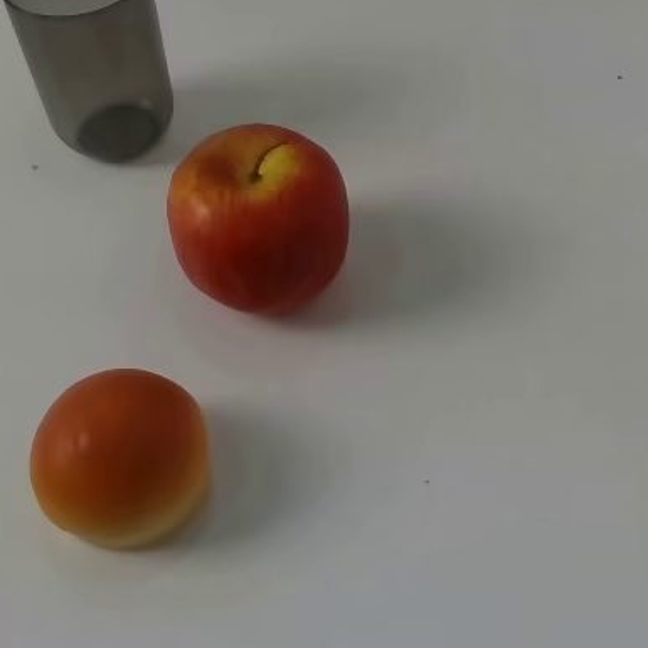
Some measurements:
1. In standard pixel coordinates, does the apple at (x=258, y=209) have a smaller x-coordinate than the round fruit at (x=120, y=446)?
no
2. Which way, left or right, would the round fruit at (x=120, y=446) travel in the picture if someone kicked it straight away from the apple at (x=258, y=209)?
left
